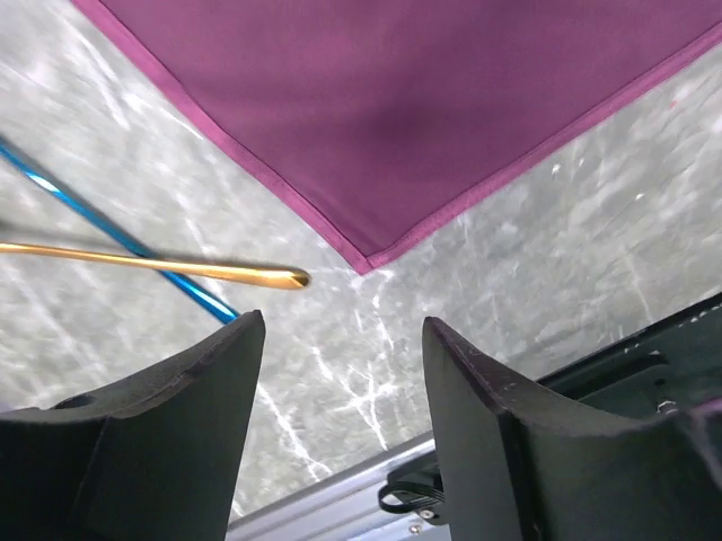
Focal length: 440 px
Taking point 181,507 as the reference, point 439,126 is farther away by 4.2 inches.
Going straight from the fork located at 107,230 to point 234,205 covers 2.6 inches.
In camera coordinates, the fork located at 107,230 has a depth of 8.5 inches.
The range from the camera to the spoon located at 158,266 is 8.8 inches.
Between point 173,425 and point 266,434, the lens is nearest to point 173,425.
